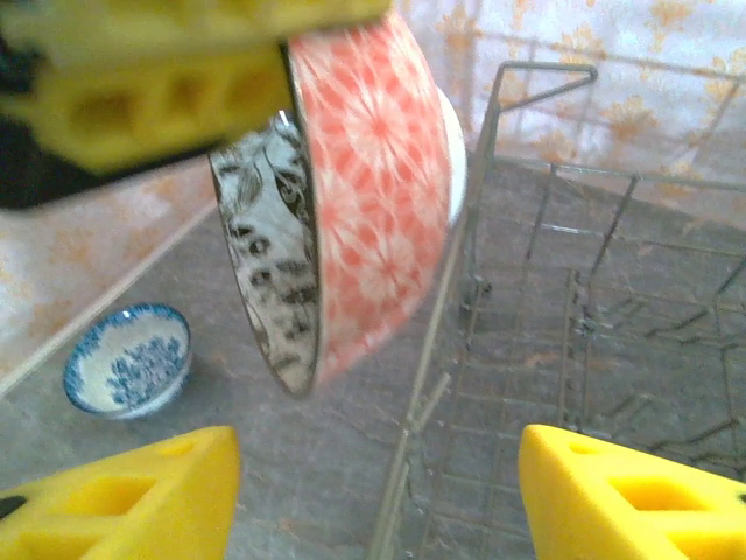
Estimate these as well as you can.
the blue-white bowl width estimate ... 4.5in
